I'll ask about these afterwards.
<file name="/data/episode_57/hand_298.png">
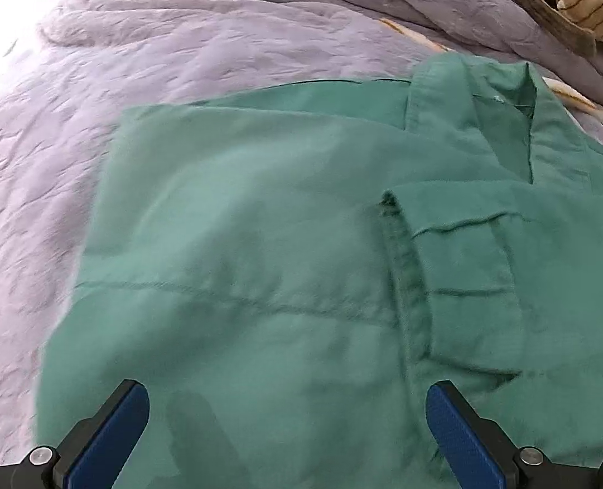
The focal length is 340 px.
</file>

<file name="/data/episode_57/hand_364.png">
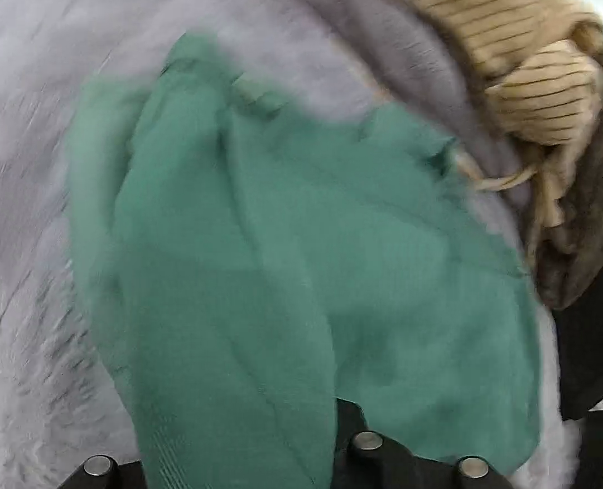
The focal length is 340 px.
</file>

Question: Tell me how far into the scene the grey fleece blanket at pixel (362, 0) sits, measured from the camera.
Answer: Approx. 31.3 cm.

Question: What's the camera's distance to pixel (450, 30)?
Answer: Approx. 33.2 cm.

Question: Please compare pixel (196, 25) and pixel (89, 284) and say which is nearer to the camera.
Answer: Pixel (89, 284).

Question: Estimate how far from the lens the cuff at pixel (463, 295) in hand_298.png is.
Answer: Approx. 14.8 cm.

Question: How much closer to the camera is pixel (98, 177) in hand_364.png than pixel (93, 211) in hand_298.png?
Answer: 4.2 cm.

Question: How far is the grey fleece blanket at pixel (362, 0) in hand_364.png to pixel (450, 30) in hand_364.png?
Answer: Approx. 11.3 cm.

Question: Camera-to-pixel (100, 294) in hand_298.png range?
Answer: Approx. 14.4 cm.

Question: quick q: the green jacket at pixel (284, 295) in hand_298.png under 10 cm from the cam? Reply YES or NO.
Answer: NO.

